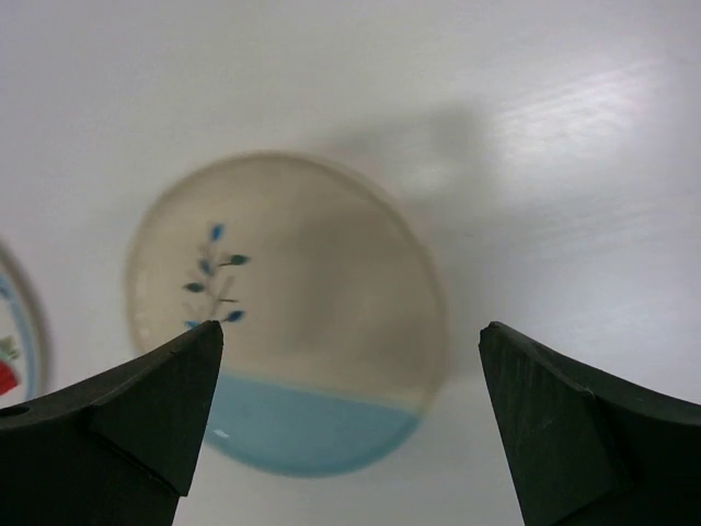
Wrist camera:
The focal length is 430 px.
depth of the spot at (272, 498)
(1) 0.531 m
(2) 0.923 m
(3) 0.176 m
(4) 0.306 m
4
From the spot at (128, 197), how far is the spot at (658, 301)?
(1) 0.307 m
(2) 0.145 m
1
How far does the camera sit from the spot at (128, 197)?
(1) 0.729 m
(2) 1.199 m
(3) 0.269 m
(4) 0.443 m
3
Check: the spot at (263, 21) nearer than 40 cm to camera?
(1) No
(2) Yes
2
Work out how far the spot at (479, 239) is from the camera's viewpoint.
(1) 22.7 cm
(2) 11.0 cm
1
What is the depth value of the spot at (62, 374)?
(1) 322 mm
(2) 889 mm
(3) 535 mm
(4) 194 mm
1
